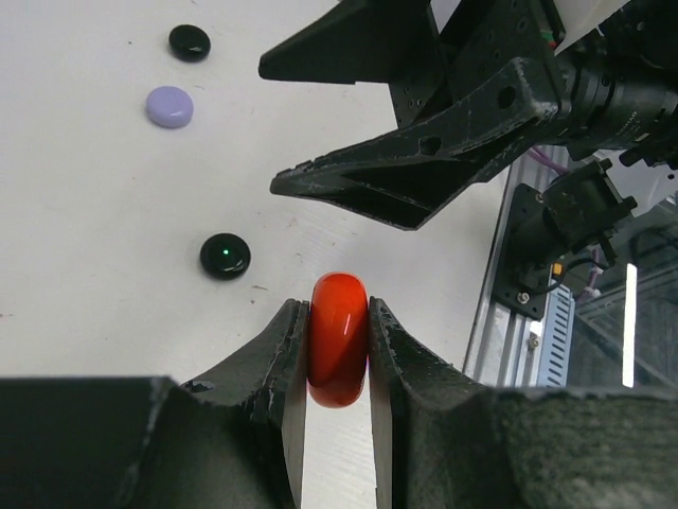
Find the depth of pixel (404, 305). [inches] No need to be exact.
18 in
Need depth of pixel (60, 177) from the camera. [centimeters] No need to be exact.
40 cm
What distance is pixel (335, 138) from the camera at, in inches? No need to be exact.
21 in
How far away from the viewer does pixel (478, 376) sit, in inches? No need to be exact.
18 in
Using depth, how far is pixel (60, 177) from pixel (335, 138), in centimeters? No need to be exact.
30 cm
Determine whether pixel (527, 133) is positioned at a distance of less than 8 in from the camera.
yes
